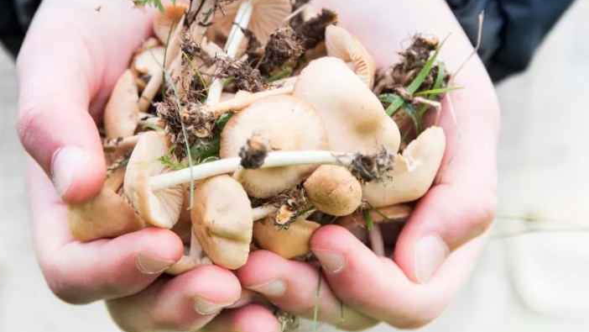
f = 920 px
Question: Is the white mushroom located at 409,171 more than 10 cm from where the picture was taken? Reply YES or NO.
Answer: YES

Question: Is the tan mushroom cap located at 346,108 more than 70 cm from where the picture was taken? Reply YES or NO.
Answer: NO

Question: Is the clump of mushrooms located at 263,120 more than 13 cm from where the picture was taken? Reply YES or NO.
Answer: YES

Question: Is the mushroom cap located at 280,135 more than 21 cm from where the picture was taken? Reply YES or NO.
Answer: YES

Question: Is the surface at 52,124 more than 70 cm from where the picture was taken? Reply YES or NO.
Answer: NO

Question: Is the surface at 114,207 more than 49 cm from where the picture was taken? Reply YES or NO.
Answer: NO

